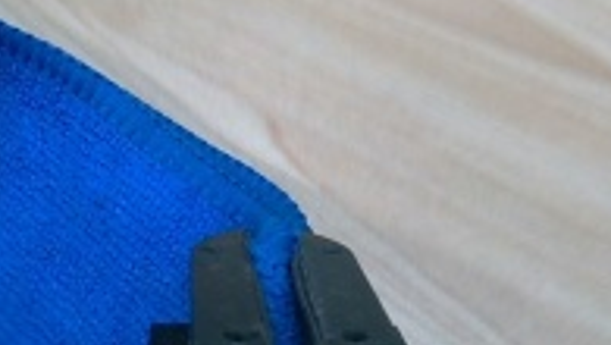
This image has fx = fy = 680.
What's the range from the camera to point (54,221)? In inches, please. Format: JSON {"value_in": 4.5}
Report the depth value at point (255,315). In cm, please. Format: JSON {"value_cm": 7.9}
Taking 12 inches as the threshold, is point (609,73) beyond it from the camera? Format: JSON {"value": false}
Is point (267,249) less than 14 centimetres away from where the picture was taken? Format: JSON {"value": true}
